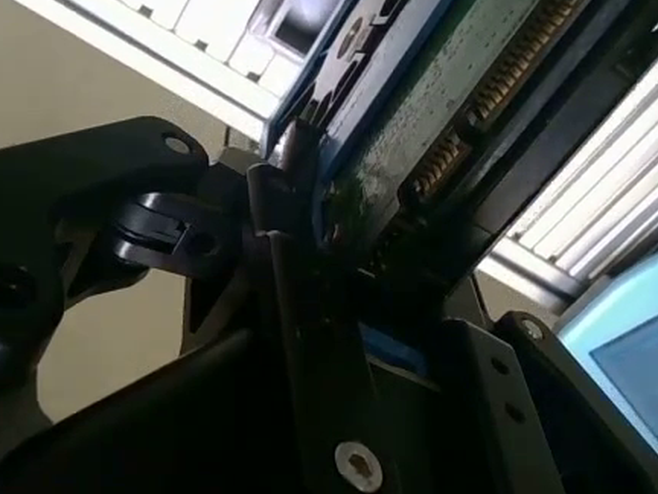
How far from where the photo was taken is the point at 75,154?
0.310 ft

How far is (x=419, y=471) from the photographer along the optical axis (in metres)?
0.083

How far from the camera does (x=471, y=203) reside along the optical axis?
0.342 ft

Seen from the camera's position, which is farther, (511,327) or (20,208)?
(511,327)

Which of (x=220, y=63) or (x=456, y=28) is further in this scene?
(x=220, y=63)

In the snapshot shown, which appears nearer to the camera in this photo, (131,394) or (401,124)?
(131,394)

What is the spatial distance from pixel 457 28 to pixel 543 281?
426mm

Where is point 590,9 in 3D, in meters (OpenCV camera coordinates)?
(0.039, -0.035, 0.087)

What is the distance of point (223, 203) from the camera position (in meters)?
0.115

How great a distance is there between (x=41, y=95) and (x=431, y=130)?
52.85 inches

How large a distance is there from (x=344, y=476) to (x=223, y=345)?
0.090 feet

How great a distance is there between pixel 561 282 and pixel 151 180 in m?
0.457

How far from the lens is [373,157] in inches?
4.69

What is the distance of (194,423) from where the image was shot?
7.3 centimetres

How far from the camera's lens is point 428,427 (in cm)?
9.2

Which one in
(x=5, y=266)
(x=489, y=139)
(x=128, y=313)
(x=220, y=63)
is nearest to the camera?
(x=5, y=266)

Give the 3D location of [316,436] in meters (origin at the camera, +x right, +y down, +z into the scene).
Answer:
(-0.001, 0.021, 0.069)

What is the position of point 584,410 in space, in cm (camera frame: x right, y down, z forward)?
(4.3, 2.8, 10.5)

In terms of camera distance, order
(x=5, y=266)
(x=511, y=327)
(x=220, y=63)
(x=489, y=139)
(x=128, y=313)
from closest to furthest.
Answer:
(x=5, y=266), (x=489, y=139), (x=511, y=327), (x=220, y=63), (x=128, y=313)

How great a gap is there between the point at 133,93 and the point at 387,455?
1.293 metres

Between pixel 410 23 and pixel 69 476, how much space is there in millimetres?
103

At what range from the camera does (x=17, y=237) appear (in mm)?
76

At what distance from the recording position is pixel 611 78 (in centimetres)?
9.1
